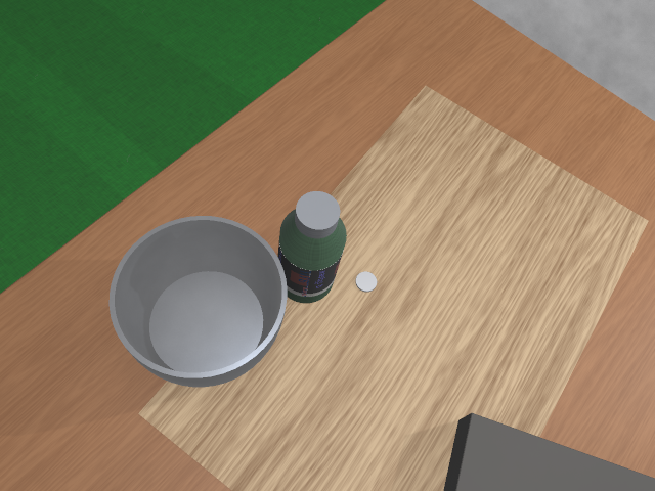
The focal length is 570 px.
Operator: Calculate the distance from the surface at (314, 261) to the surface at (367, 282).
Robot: 95 millimeters
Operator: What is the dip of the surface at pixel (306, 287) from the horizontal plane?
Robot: 90°
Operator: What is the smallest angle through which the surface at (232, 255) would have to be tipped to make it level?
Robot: 76°
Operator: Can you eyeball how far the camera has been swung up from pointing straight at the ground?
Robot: 27°
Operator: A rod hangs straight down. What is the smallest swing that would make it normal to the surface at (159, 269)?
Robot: 75°
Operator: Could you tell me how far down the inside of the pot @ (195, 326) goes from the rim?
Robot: 65 millimeters
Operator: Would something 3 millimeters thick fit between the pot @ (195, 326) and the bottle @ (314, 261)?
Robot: yep
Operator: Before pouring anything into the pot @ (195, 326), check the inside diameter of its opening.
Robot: 113 millimeters
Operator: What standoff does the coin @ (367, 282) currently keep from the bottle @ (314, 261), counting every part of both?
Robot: 19 millimeters
